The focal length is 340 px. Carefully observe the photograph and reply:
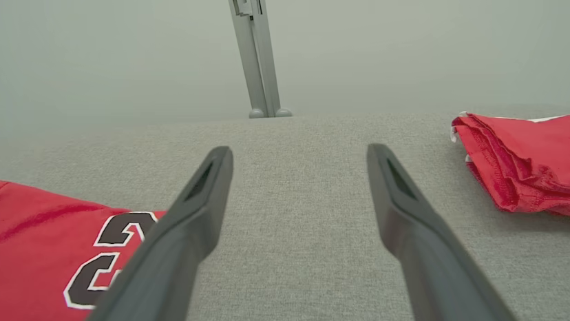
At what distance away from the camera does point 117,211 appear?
12.55 inches

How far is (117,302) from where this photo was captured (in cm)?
6.4

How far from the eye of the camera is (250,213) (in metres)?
0.340

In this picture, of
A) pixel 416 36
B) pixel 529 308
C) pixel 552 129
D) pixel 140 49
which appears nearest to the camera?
pixel 529 308

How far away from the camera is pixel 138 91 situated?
0.864 m

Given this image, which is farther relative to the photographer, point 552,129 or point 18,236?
point 552,129

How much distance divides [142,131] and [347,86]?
1.493ft

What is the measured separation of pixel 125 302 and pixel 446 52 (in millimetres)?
776

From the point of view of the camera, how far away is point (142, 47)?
793 mm

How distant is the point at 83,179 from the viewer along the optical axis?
0.430m

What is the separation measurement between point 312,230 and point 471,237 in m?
0.133

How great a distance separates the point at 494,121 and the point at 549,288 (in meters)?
0.161

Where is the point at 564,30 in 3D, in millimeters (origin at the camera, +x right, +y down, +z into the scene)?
(558, -258, 638)

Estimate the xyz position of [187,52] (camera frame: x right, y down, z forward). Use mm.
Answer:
(-231, -257, 785)

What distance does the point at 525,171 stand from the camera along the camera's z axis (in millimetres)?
269

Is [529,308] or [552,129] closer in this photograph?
[529,308]

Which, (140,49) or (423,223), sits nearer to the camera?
(423,223)

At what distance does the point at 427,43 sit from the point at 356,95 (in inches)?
7.40

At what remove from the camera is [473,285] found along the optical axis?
2.57 inches

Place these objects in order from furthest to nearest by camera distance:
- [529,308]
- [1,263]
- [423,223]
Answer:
[1,263] > [529,308] > [423,223]

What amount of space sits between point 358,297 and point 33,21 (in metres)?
0.958

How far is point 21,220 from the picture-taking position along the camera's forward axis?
0.303m

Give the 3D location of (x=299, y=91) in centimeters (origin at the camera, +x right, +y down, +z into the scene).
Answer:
(3.4, -16.3, 80.0)
